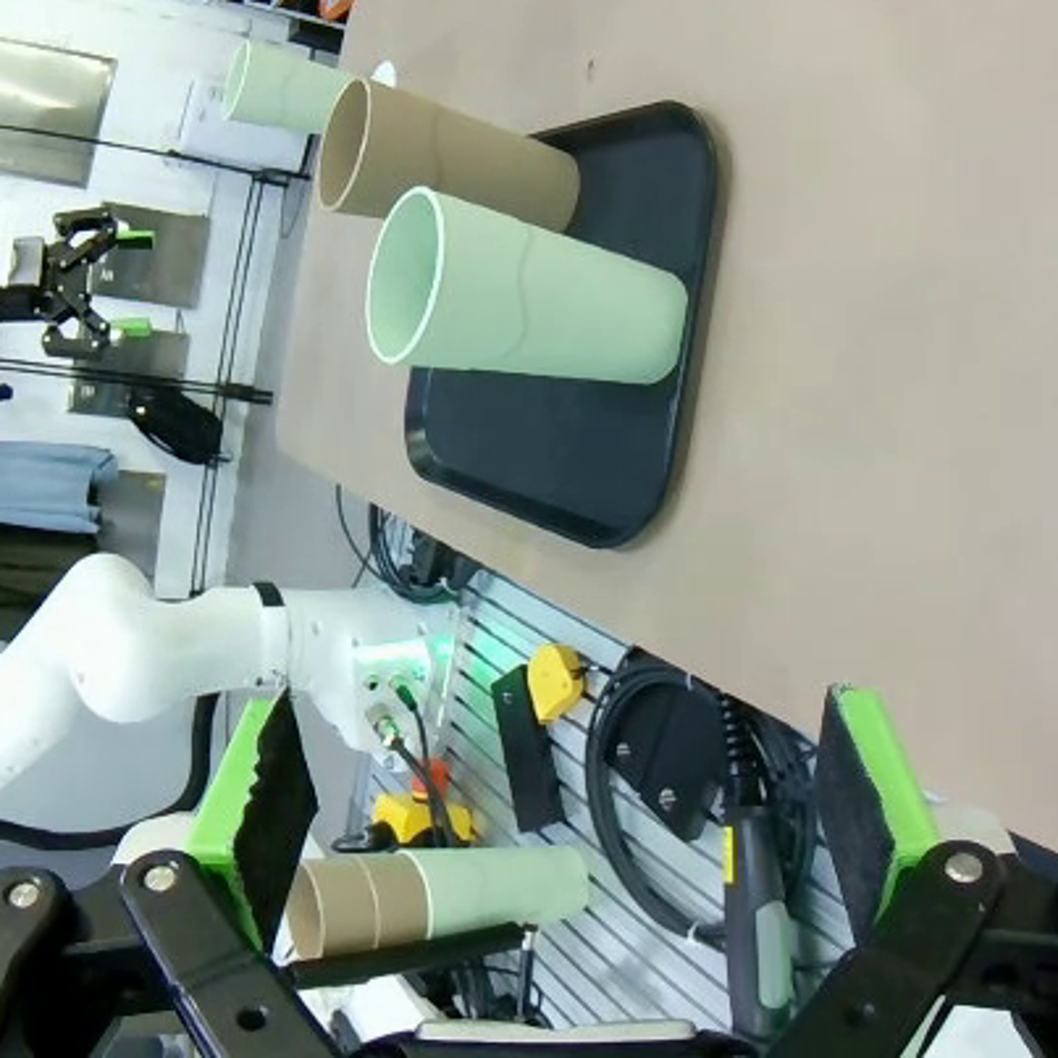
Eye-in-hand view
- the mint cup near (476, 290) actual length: 17.1 cm
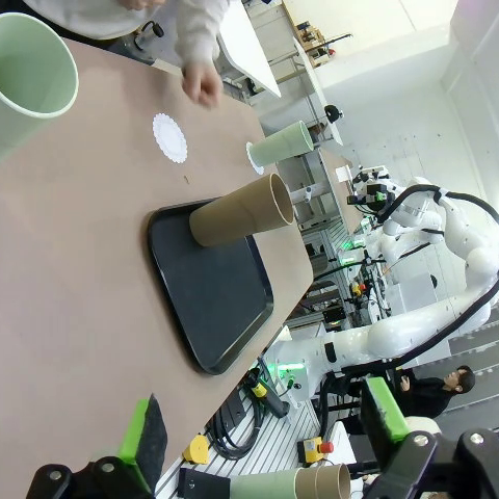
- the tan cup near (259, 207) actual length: 16.9 cm
